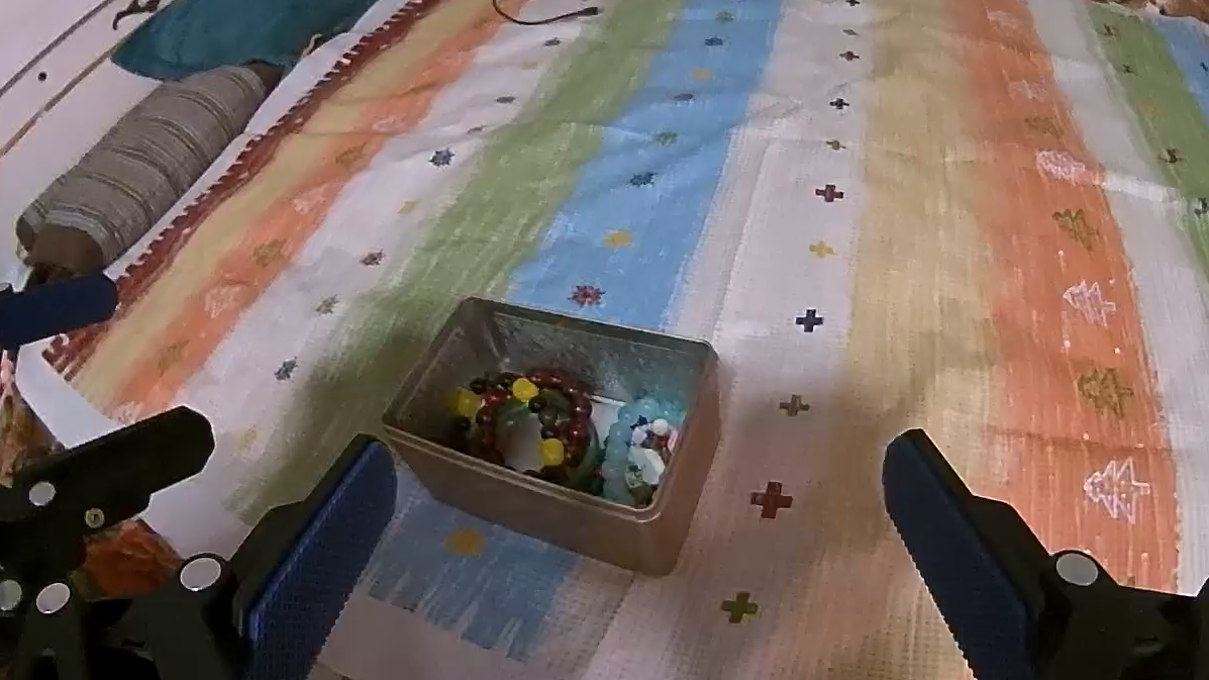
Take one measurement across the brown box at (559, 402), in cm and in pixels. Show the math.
True span ≈ 10.9 cm
Edges: (517, 530), (587, 320)
Span in the image = √((587 − 517)² + (530 − 320)²) = 221 px
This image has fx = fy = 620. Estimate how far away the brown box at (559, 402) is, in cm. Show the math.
Depth = focal length × true span ÷ span in the image = 620 × 10.9 ÷ 221 = 30.6 cm
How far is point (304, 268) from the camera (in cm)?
45.9
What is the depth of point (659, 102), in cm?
54.9
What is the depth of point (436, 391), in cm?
30.9
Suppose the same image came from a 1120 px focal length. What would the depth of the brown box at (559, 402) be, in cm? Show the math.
Depth = focal length × true span ÷ span in the image = 1120 × 10.9 ÷ 221 = 55.2 cm
